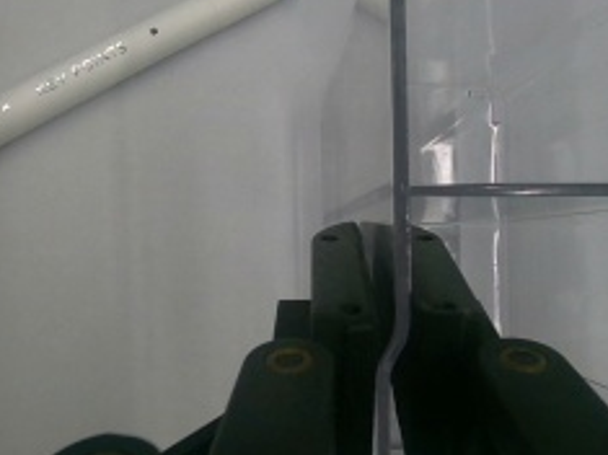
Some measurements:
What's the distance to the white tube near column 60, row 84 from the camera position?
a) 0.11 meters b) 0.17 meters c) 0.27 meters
b
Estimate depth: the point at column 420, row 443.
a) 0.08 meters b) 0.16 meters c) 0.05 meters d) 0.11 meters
a
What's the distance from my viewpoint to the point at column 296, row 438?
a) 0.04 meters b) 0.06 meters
b
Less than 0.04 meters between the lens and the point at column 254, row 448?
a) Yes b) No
b
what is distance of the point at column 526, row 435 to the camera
0.06 meters
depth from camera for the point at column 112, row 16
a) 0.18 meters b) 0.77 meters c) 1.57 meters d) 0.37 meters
a
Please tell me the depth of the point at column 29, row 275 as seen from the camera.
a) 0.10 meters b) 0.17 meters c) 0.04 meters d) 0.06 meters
b
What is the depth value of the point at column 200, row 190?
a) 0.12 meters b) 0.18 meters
b
